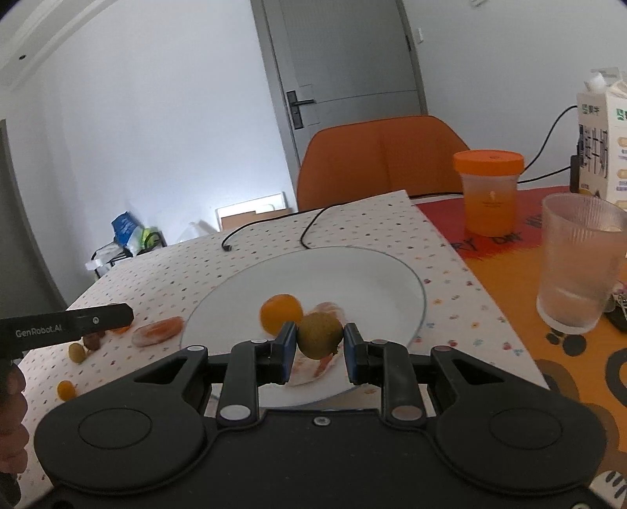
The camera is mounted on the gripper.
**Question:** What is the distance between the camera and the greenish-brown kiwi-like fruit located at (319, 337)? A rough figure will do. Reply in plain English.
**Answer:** Looking through the camera, the greenish-brown kiwi-like fruit located at (319, 337) is about 13cm away.

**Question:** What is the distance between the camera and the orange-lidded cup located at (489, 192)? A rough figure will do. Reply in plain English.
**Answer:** Looking through the camera, the orange-lidded cup located at (489, 192) is about 32cm away.

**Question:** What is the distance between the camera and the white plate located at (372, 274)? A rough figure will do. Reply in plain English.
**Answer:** Looking through the camera, the white plate located at (372, 274) is about 28cm away.

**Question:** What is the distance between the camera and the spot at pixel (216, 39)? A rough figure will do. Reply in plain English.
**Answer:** Looking through the camera, the spot at pixel (216, 39) is about 129cm away.

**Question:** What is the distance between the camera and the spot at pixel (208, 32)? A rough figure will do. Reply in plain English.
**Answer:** Looking through the camera, the spot at pixel (208, 32) is about 126cm away.

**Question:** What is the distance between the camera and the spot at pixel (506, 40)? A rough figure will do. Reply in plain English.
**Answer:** Looking through the camera, the spot at pixel (506, 40) is about 58cm away.

